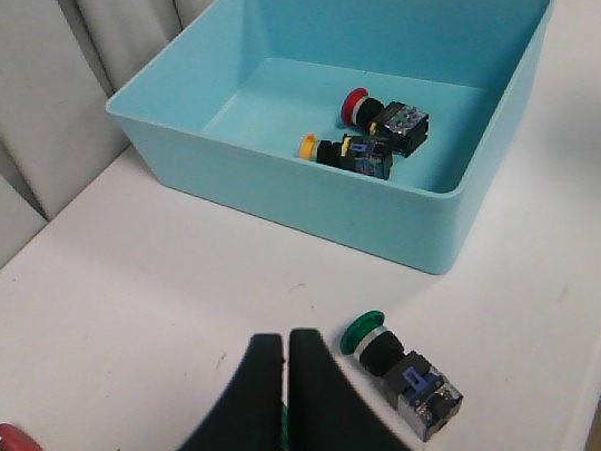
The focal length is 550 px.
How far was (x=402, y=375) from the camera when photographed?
311 mm

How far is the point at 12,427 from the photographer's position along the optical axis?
354mm

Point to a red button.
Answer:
(7, 449)

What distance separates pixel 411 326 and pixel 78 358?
236 mm

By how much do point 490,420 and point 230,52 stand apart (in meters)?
0.404

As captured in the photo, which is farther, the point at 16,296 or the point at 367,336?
the point at 16,296

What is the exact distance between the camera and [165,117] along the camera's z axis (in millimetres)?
501

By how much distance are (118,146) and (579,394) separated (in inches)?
16.57

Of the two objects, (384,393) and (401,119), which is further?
(401,119)

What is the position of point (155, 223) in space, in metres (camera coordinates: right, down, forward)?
(-0.124, -0.002, 0.468)

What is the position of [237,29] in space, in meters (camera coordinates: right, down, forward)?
(-0.063, -0.196, 0.545)

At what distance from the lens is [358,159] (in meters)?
0.426

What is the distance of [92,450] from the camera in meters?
0.355

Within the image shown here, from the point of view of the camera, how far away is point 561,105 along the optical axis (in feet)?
1.563

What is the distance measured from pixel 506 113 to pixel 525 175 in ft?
0.274

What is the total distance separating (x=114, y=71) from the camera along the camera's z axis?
470mm

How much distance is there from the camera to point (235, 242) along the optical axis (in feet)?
1.454

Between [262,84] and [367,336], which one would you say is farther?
[262,84]
